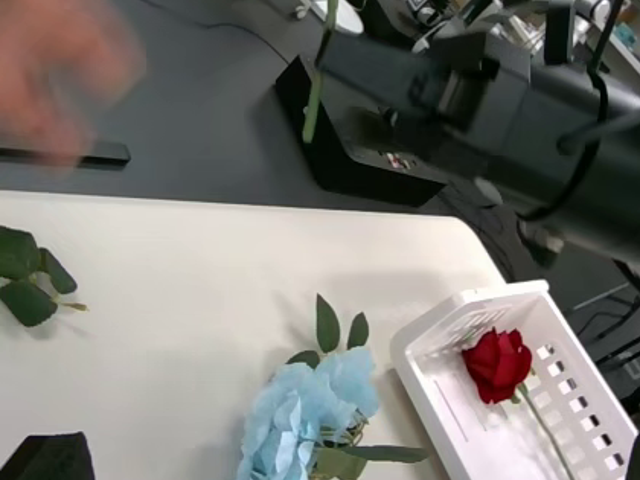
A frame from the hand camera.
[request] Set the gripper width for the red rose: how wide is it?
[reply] About 3.2 inches
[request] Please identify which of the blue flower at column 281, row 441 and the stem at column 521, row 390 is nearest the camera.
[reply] The blue flower
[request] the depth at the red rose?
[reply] About 28.6 inches
